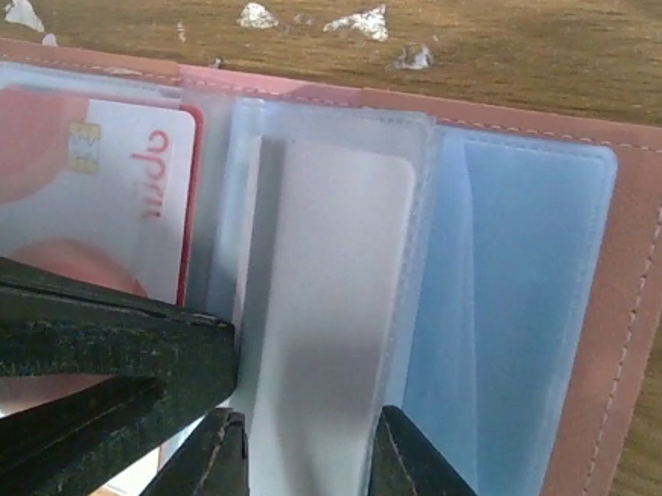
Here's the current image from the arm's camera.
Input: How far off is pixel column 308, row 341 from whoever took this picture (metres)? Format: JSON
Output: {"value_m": 0.108}
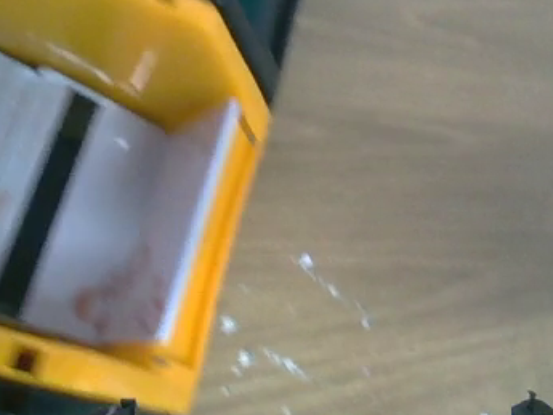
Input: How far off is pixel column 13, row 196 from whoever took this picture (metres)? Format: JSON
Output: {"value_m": 0.221}
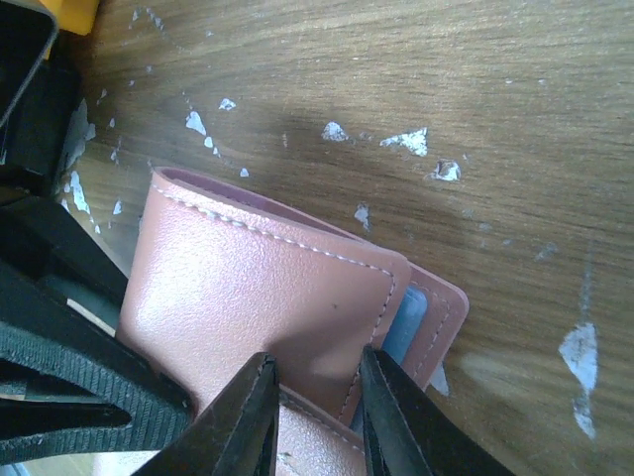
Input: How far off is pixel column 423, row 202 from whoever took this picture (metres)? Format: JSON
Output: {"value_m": 0.097}
